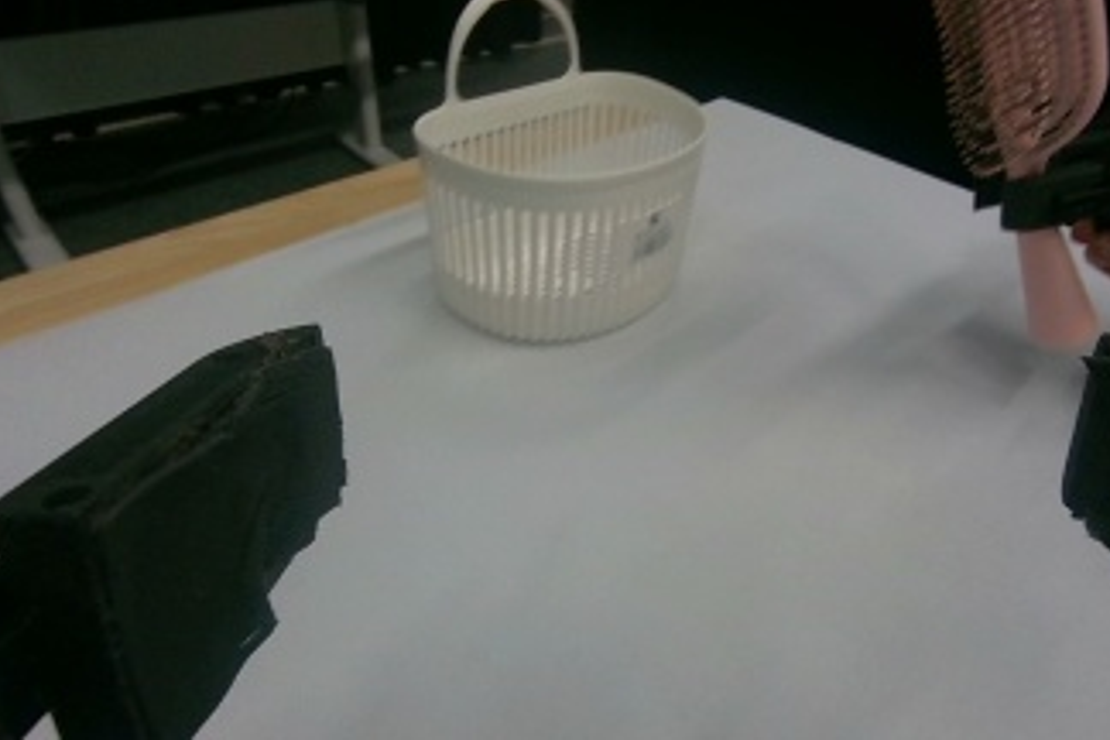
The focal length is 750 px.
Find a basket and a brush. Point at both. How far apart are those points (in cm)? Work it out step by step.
Basket: pixel (566, 217), depth ≈ 34.5 cm
Brush: pixel (1012, 35), depth ≈ 27.7 cm
Gap in the image plane ≈ 18.2 cm
Depth gap = 34.5 − 27.7 = 6.8 cm
Total distance = √(gap in the image plane² + depth gap²) = √(18.2² + 6.8²) = 19.4 cm
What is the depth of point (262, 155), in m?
1.94
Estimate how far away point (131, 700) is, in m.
0.06
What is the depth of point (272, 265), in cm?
43.8
